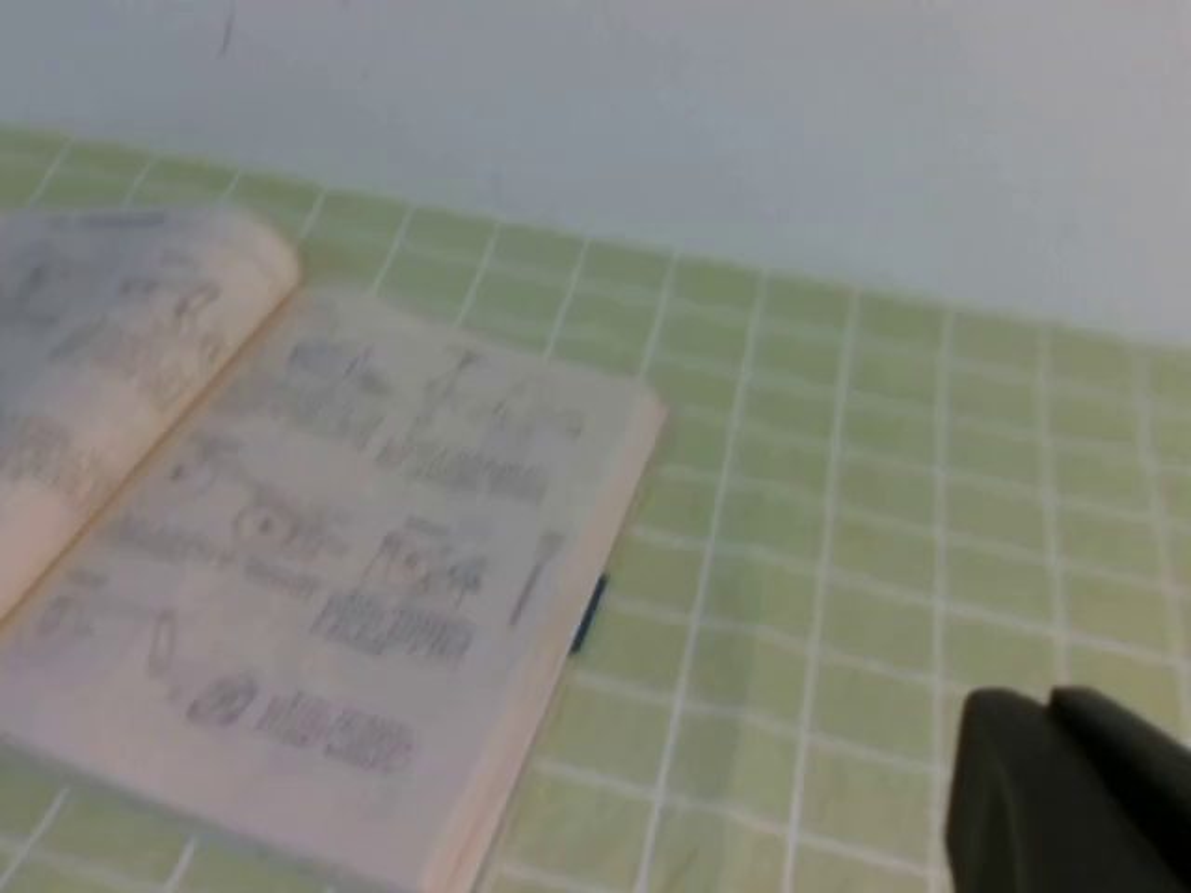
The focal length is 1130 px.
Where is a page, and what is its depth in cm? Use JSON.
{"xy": [280, 650], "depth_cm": 40.4}
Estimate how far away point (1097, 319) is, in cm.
59.9
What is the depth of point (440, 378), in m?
0.51
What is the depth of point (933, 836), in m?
0.40
